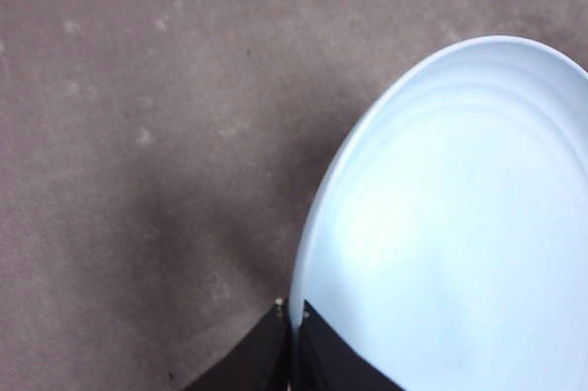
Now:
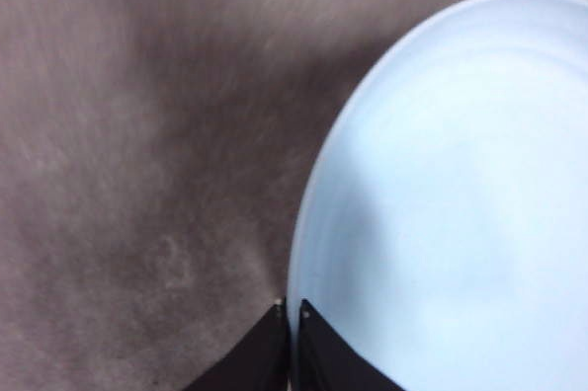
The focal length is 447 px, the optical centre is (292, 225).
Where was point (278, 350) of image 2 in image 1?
on the gripper
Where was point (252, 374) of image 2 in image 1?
on the gripper
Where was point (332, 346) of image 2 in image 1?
on the gripper
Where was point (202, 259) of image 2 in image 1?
[231, 285]
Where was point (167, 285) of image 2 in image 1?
[211, 300]
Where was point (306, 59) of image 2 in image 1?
[287, 180]
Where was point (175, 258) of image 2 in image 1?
[216, 285]
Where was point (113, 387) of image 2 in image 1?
[178, 360]
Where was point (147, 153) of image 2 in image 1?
[200, 228]
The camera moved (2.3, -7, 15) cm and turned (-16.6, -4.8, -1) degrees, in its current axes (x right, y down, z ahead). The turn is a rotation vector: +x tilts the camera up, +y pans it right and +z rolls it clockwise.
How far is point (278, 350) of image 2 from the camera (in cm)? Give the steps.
Same point in image 1: it moves with the camera, so can't triangulate
Depth ~ 10.0 cm
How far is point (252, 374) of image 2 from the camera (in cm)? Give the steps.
Same point in image 1: it moves with the camera, so can't triangulate
Depth ~ 8.7 cm
